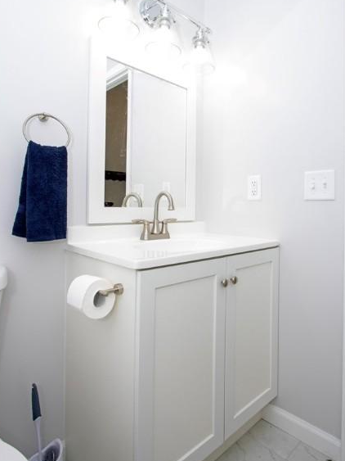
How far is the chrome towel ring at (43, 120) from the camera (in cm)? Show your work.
Endpoints: (22, 127), (70, 133)
Real size ≈ 18.7 cm
Size in pixels = √((70 - 22)² + (133 - 127)²) = 48 px
Focal length ≈ 300 px
Distance = focal length · real size / size in pixels = 300 · 18.7 / 48 = 116.9 cm
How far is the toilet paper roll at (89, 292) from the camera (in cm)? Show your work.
Endpoints: (66, 297), (115, 297)
Real size ≈ 14.3 cm
Size in pixels = 115 - 66 = 49 px
Distance = focal length · real size / size in pixels = 300 · 14.3 / 49 = 87.6 cm
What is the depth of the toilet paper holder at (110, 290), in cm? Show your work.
Endpoints: (97, 292), (123, 290)
Real size ≈ 7.8 cm
Size in pixels = √((123 - 97)² + (292 - 290)²) = 26 px
Distance = focal length · real size / size in pixels = 300 · 7.8 / 26 = 90.0 cm
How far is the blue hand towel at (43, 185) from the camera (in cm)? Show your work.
Endpoints: (52, 146), (37, 242)
Real size ≈ 34.2 cm
Size in pixels = √((52 - 37)² + (242 - 146)²) = 97 px
Distance = focal length · real size / size in pixels = 300 · 34.2 / 97 = 105.8 cm
